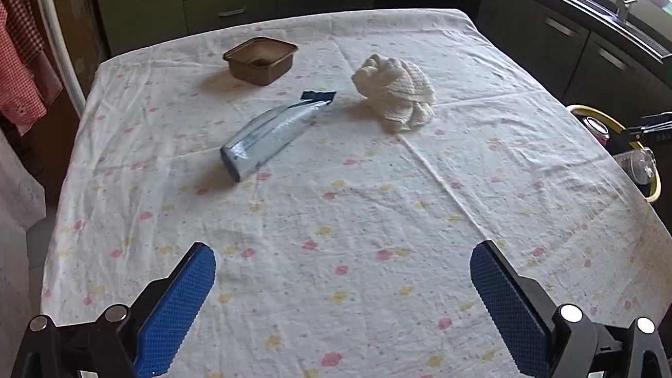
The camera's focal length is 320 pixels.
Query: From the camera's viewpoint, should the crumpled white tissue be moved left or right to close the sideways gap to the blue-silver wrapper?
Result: left
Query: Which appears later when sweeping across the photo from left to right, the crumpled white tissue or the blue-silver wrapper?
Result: the crumpled white tissue
